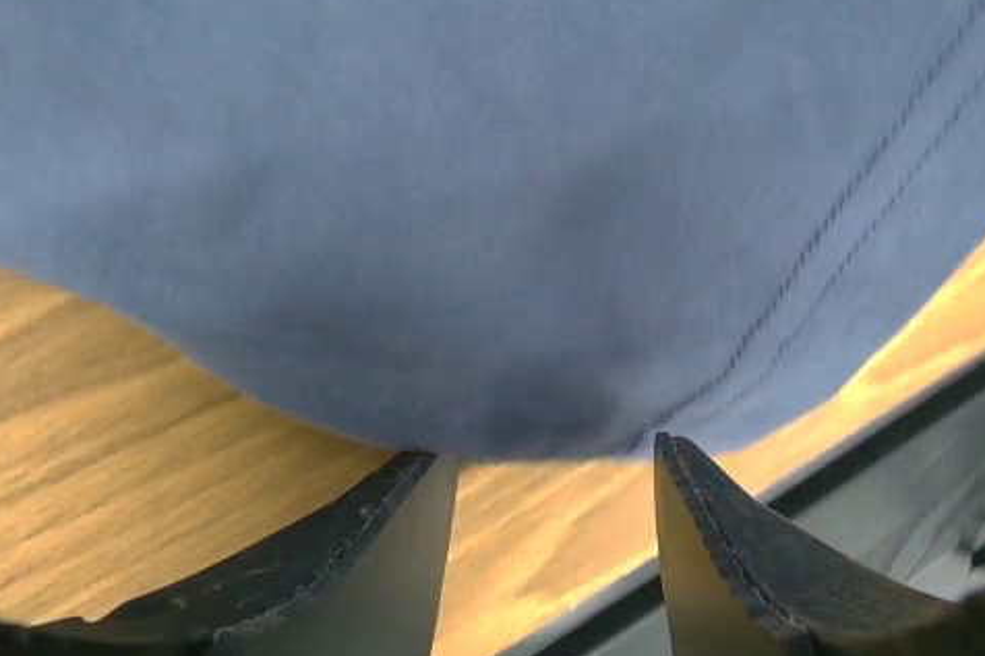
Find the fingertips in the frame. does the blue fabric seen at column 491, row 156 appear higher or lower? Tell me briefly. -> In the frame, the blue fabric seen at column 491, row 156 appears higher than the fingertips.
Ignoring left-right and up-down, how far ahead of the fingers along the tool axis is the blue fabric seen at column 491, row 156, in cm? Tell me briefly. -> The blue fabric: 1.7 centimetres.
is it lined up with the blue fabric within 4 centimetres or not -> no
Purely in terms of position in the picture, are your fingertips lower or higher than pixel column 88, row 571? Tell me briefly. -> In the picture, the fingertips appear higher than pixel column 88, row 571.
